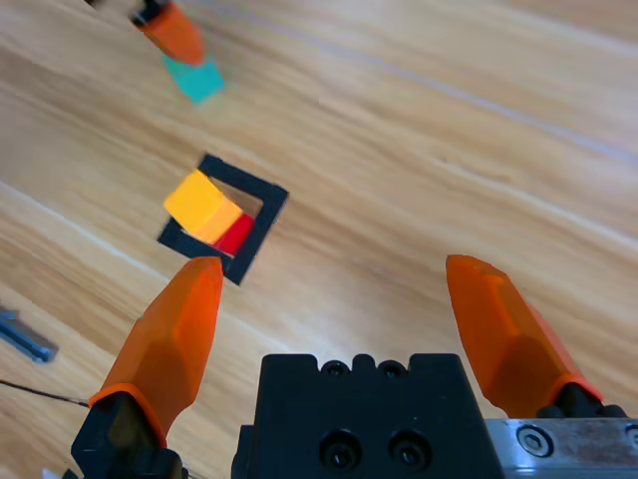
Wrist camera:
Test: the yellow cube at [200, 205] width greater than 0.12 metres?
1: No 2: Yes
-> 1
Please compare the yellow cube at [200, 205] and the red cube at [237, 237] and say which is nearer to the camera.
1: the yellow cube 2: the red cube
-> 1
